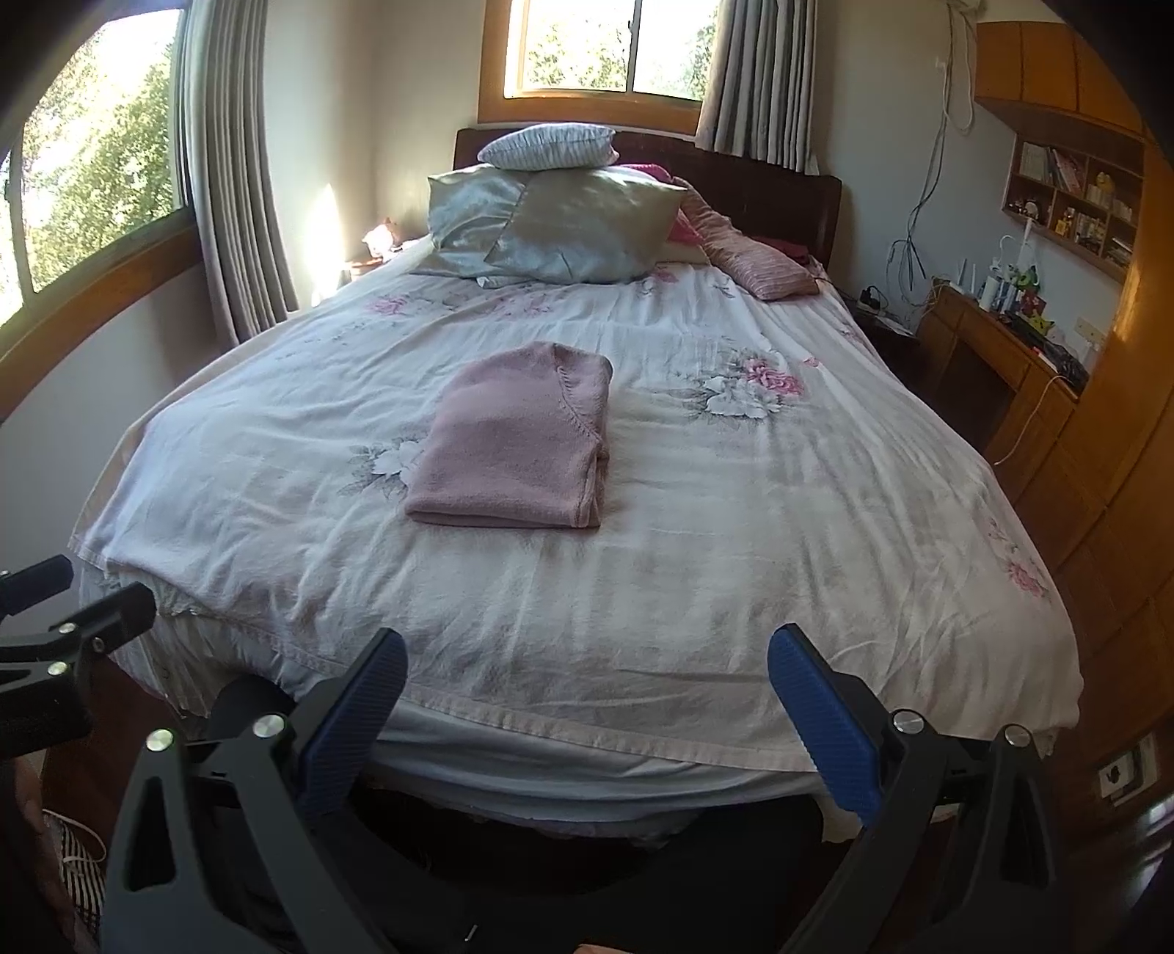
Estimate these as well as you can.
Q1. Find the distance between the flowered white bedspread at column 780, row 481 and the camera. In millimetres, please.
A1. 566mm

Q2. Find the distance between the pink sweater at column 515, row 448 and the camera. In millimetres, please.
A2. 515mm

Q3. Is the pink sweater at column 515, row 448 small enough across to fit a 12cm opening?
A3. nope

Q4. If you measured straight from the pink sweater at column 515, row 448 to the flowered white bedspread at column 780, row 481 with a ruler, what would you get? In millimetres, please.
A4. 347mm

